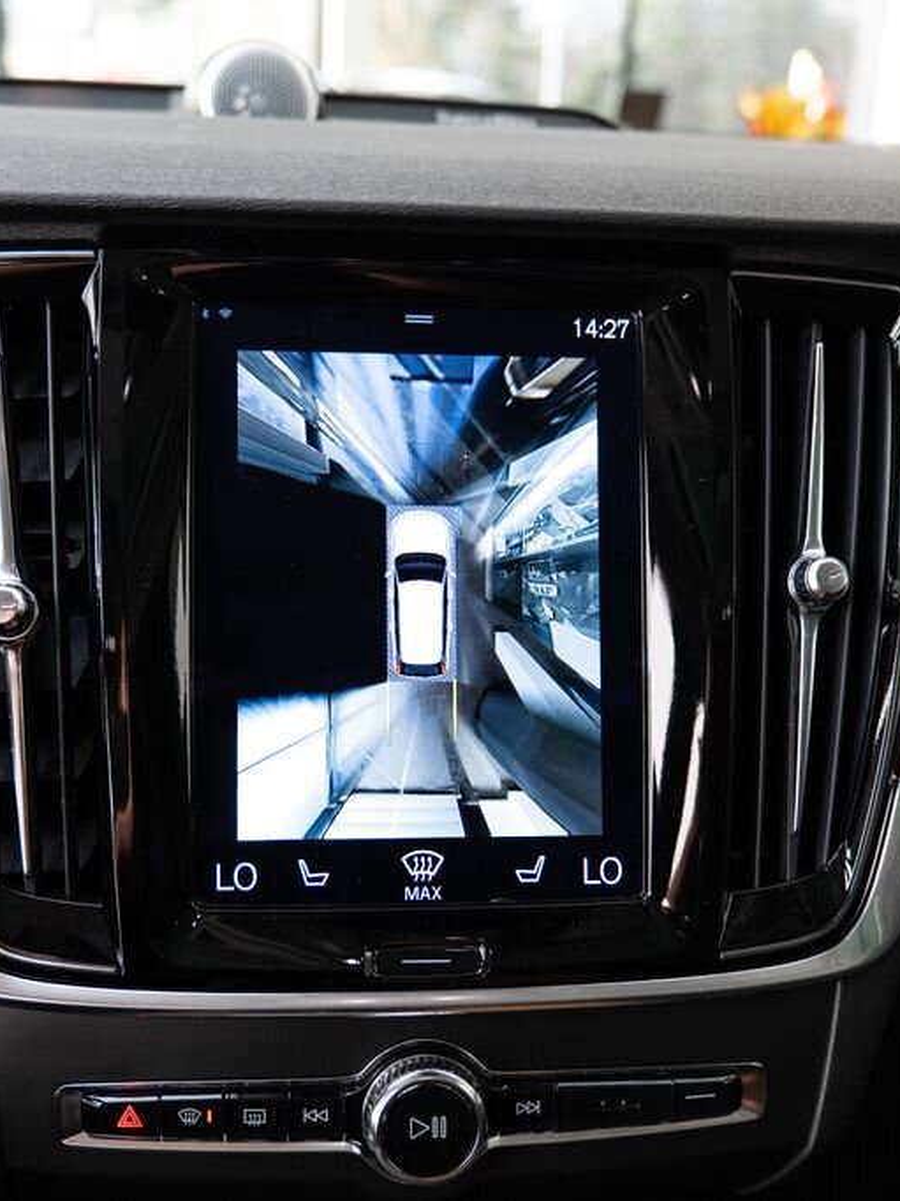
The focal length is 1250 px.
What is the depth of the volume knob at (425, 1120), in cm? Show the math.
Endpoints: (422, 1055), (422, 1185)
Physical size: about 3.8 cm
Apparent size = 1185 - 1055 = 130 px
Depth = focal length * physical size / apparent size = 1250 * 3.8 / 130 = 36.5 cm
